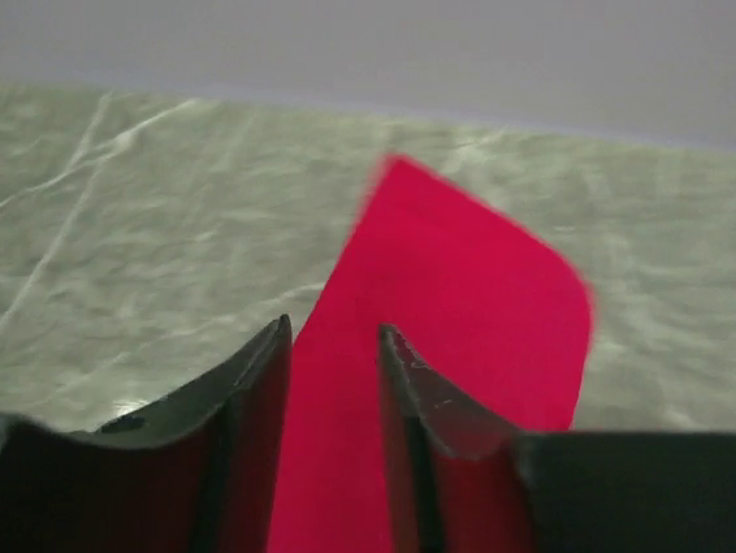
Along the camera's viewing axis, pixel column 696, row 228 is 46.7 centimetres out.
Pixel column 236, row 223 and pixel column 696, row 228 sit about 40.8 centimetres from each other.
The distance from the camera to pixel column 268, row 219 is 39.4 centimetres.
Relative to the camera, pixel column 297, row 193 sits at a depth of 40.5 centimetres.
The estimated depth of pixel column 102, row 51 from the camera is 37.7 centimetres.
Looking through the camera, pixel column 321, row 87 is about 41.8 centimetres away.
